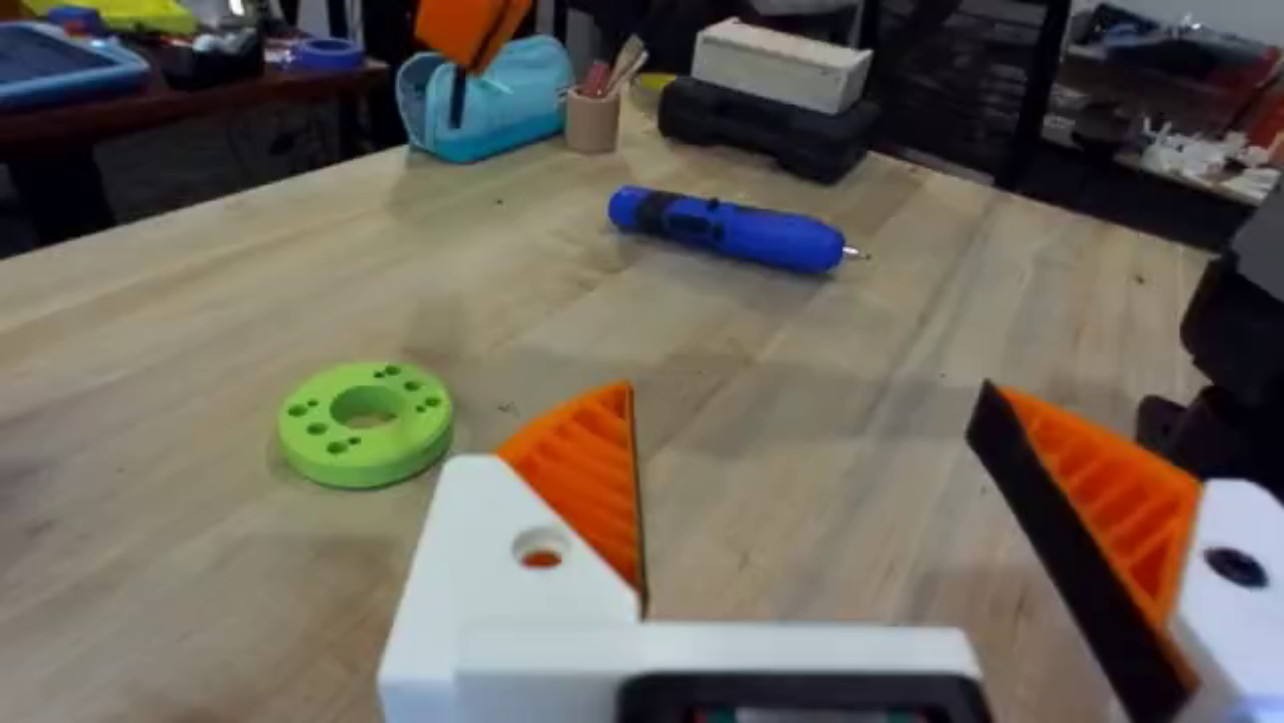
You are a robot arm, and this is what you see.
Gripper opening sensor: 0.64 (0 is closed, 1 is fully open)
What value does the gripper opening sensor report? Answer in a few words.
It reads 0.64.
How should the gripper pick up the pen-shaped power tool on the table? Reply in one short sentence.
Grip it around the middle of its body and keep clear of the metal tip.
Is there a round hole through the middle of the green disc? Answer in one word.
Yes
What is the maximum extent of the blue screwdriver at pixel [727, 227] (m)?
0.207 m
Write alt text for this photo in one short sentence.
A gripper with orange fingers reaches over a wooden table holding a green disc and a few tools and containers.
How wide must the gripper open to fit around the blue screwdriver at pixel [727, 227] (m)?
0.045 m
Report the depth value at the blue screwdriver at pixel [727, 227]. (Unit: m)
0.613 m
